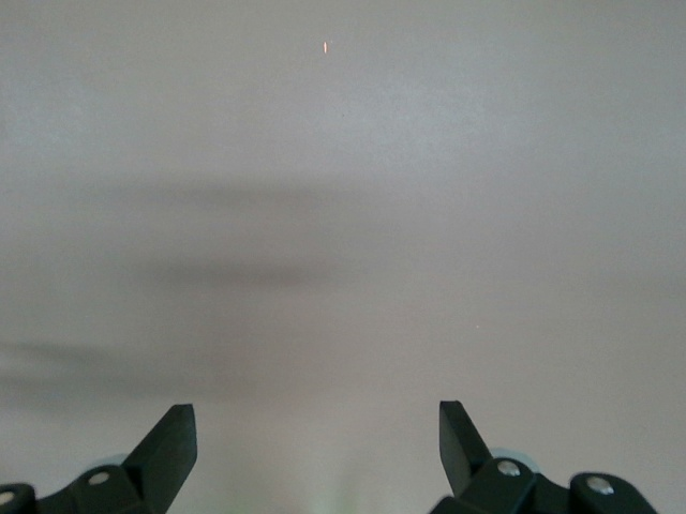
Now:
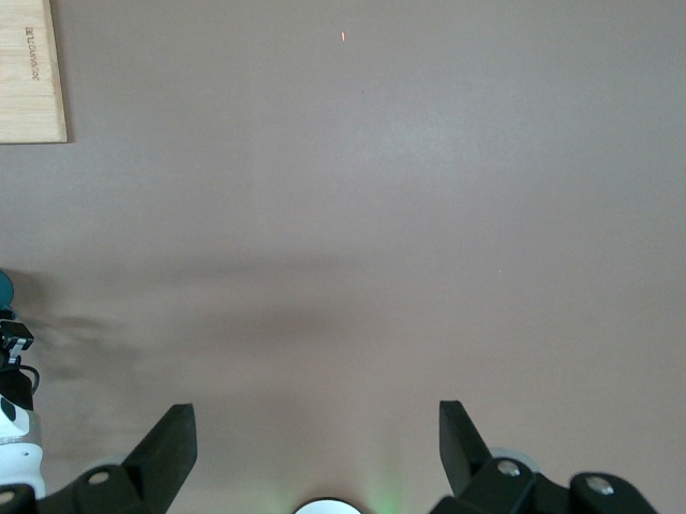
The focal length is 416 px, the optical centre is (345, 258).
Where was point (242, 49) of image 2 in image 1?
[200, 51]
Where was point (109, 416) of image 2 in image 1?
[33, 449]
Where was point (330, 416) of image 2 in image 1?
[281, 461]
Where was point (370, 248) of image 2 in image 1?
[336, 293]
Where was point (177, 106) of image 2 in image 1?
[118, 112]
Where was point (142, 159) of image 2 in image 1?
[74, 170]
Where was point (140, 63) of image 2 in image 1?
[73, 55]
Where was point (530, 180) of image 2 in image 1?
[519, 233]
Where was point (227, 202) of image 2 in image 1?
[176, 229]
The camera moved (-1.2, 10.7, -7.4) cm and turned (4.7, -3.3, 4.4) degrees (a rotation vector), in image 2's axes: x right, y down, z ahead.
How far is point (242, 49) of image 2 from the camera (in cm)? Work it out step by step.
Match in image 1: (200, 51)
Lens distortion: small
Corrected for the turn = (200, 51) rotated by (-4.7, 3.3, -4.4) degrees = (218, 105)
Parallax in y = 105 - 49 = 56 px
Pixels from centre = 105 - 258 = -153 px
Depth = (focal length * move down - pixels from centre * move ahead) / parallax = (416 * 10.7 - (-153) * (-7.4)) / 56 = (4451.2 - 1132.2) / 56 = 3319 / 56 = 59.3 cm
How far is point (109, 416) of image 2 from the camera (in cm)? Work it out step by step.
Match in image 1: (33, 449)
Lens distortion: small
Corrected for the turn = (33, 449) rotated by (-4.7, 3.3, -4.4) degrees = (73, 506)
Parallax in y = 506 - 416 = 90 px
Pixels from centre = 506 - 258 = 248 px
Depth = (focal length * move down - pixels from centre * move ahead) / parallax = (416 * 10.7 - 248 * (-7.4)) / 90 = (4451.2 - (-1835.2)) / 90 = 6286.4 / 90 = 69.8 cm
